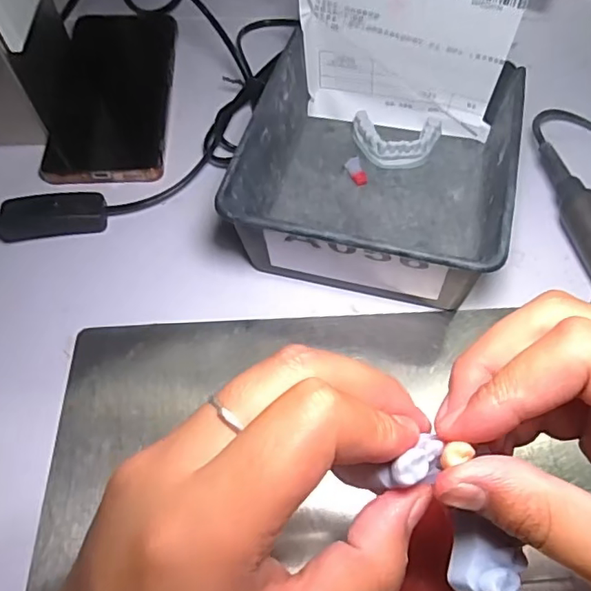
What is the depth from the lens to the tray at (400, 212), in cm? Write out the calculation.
Edges: (223, 174), (513, 218)
Actual size across the line of sight ≈ 18.6 cm
Size in pixels = √((513 - 223)² + (218 - 174)²) = 293 px
Focal length ≈ 550 px
Depth = focal length × actual size / size in pixels = 550 × 18.6 / 293 = 34.9 cm
